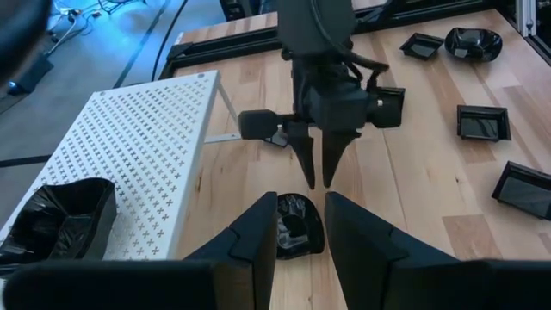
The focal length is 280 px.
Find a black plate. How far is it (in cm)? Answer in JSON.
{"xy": [419, 47], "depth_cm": 53.1}
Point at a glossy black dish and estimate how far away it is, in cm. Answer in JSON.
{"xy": [523, 188], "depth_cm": 33.4}
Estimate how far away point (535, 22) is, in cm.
49.9
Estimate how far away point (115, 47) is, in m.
2.910
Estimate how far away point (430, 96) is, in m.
0.466
